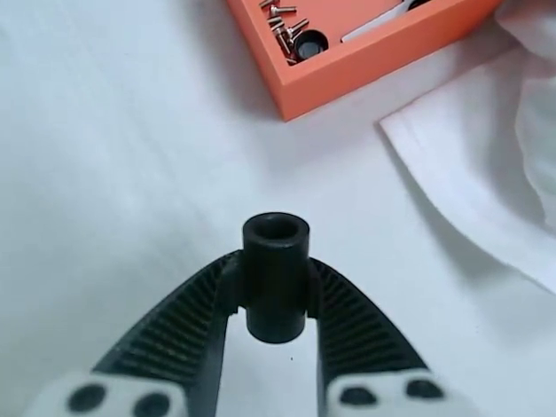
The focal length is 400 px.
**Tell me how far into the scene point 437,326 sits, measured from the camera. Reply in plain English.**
183 millimeters.

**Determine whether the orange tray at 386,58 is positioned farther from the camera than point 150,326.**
yep

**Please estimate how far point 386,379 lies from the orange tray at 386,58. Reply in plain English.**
About 132 millimeters, straight-line.

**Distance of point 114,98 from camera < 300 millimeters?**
yep

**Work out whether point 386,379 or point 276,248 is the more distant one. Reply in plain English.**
It's point 276,248.

